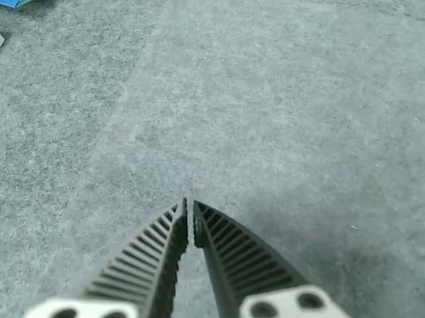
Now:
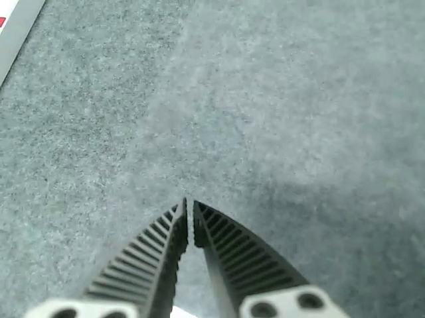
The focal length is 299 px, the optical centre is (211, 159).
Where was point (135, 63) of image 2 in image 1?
[78, 119]
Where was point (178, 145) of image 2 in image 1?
[118, 193]
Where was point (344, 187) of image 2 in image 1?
[256, 226]
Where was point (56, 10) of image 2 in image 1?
[4, 67]
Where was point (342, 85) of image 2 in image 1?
[254, 142]
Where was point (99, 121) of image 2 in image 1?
[42, 172]
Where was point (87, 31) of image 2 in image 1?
[33, 88]
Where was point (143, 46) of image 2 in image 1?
[87, 104]
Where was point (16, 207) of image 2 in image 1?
out of view
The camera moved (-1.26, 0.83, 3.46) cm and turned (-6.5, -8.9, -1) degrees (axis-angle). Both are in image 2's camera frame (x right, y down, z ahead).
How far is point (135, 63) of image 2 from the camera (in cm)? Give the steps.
In image 1: (78, 119)
Lens distortion: small
Corrected for the turn = (78, 119) rotated by (6.5, 8.9, 1) degrees = (129, 85)
Parallax in y = 85 - 63 = 22 px
Pixels from centre = 85 - 159 = -74 px
Depth = (focal length × move down - pixels from centre × move ahead) / parallax = (299 × 0.83 - (-74) × 3.46) / 22 = (248.17 - (-256.04)) / 22 = 504.21 / 22 = 22.9 cm
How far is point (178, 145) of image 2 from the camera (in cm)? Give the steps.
In image 1: (118, 193)
Lens distortion: small
Corrected for the turn = (118, 193) rotated by (6.5, 8.9, 1) degrees = (167, 157)
Parallax in y = 157 - 145 = 12 px
Pixels from centre = 157 - 159 = -2 px
Depth = (focal length × move down - pixels from centre × move ahead) / parallax = (299 × 0.83 - (-2) × 3.46) / 12 = (248.17 - (-6.92)) / 12 = 255.09 / 12 = 21.3 cm
